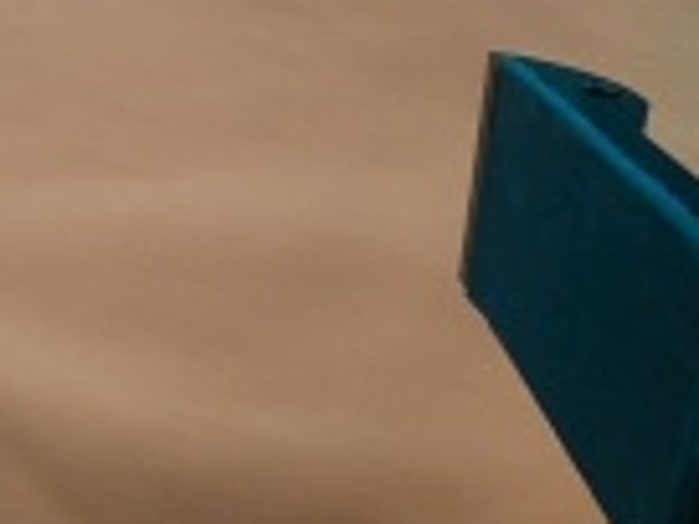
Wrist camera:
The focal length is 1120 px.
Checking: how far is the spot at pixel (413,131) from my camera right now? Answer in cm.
20.1 cm
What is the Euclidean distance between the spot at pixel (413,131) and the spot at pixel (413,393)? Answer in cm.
5.2 cm
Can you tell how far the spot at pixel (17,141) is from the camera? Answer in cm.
17.6 cm
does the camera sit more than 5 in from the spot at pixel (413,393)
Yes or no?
yes
